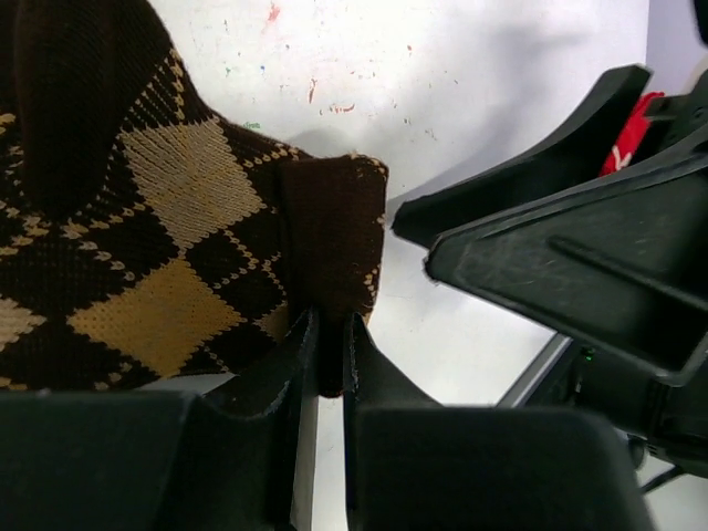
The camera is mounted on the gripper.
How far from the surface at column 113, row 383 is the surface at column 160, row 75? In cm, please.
8.0 cm

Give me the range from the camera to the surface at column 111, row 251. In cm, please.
10.7 cm

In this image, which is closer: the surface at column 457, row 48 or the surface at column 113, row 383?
The surface at column 113, row 383

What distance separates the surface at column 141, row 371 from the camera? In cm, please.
11.7 cm

